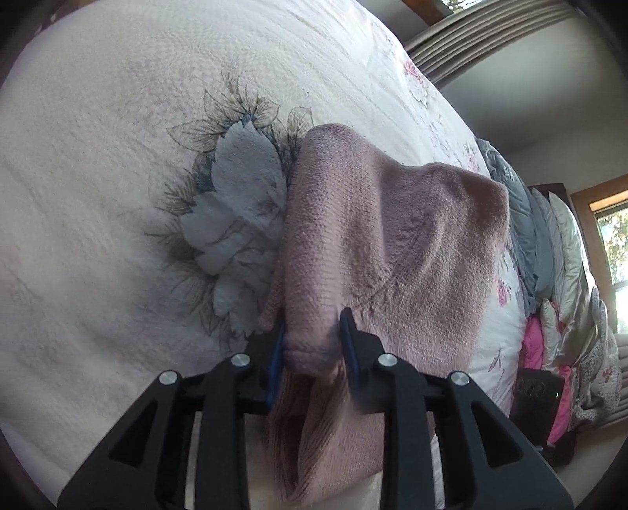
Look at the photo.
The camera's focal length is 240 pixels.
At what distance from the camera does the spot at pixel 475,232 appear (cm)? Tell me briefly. Looks like 16 cm.
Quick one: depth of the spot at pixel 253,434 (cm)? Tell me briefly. Somewhere near 12 cm.
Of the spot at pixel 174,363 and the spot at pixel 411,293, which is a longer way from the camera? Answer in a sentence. The more distant is the spot at pixel 411,293.
